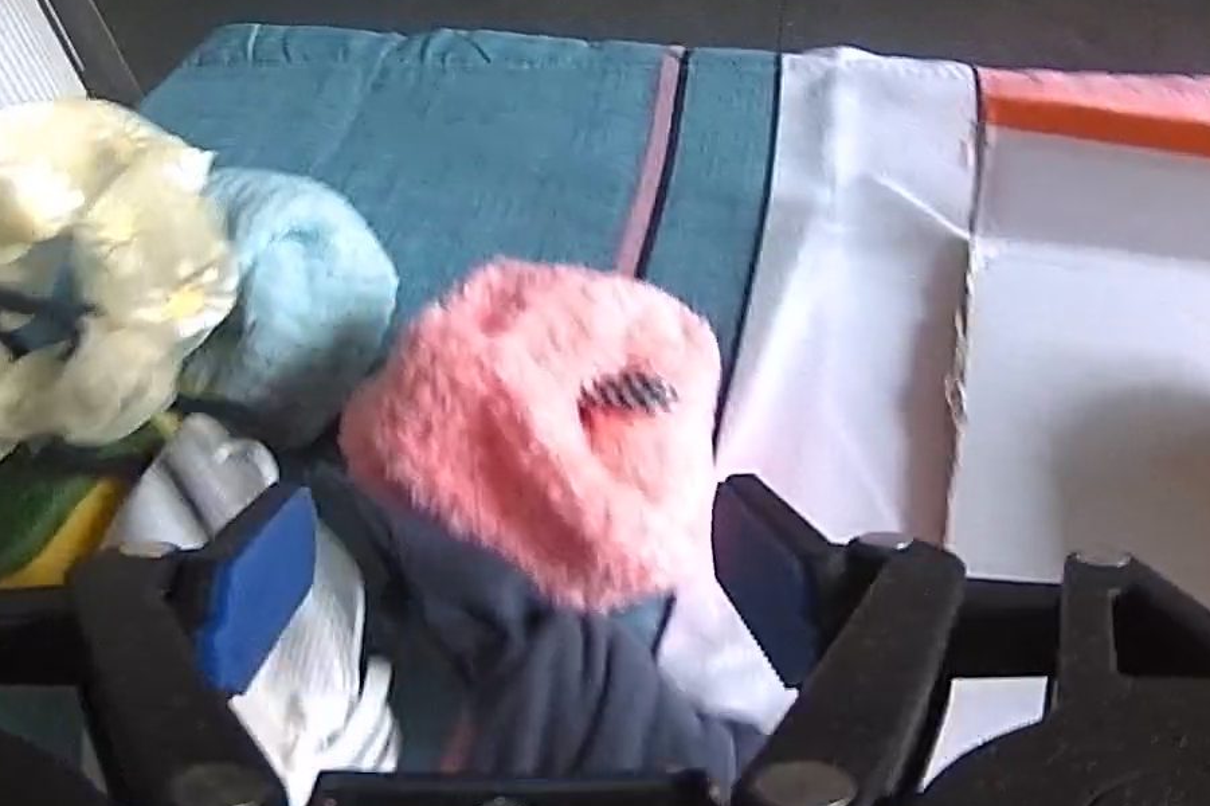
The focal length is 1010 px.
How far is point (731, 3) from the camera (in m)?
1.08
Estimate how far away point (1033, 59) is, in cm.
90.8
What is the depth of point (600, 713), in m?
0.17
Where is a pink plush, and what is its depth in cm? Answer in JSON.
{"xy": [545, 410], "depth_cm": 19.8}
